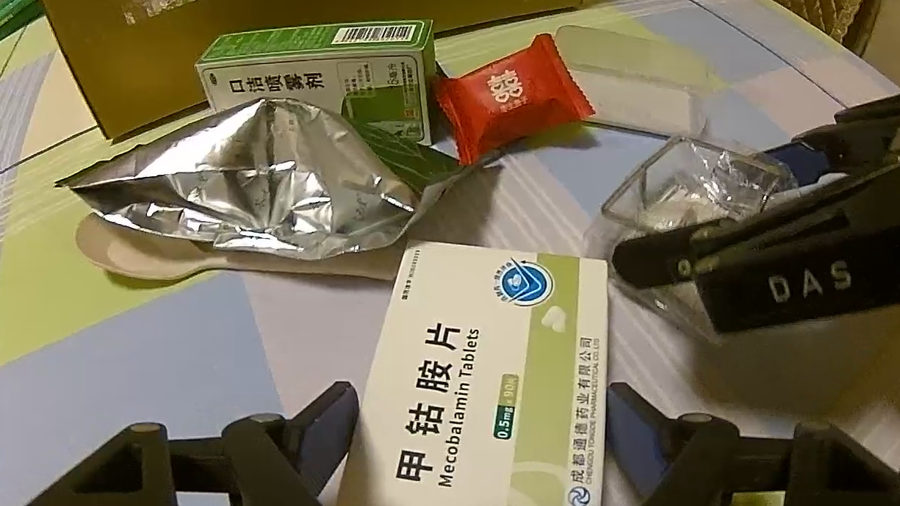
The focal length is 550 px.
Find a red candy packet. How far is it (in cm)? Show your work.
Location: (525, 93)
Endpoints: (449, 121), (570, 73)
Span in pixels = sqrt((570 - 449)^2 + (121 - 73)^2) = 130 px
Physical span ≈ 6.1 cm
Depth = focal length * physical span / span in pixels = 550 * 6.1 / 130 = 25.8 cm
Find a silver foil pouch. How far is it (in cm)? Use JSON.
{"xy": [268, 175], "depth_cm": 20.5}
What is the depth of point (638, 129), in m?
0.271
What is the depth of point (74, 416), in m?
0.166
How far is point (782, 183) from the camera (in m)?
0.199
